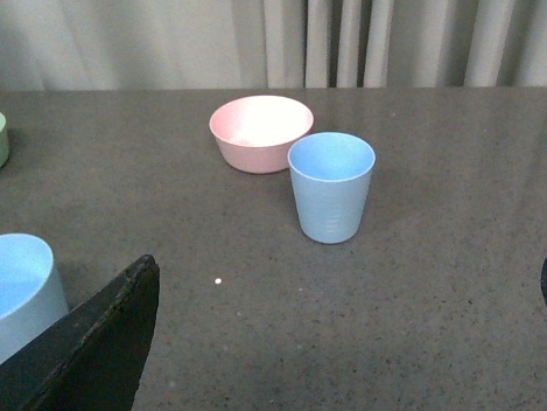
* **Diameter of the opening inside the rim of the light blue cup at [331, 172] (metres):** 0.073 m
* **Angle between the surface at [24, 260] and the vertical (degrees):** 9 deg
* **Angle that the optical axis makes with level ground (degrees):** 38 deg
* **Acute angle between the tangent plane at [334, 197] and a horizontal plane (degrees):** 79 deg
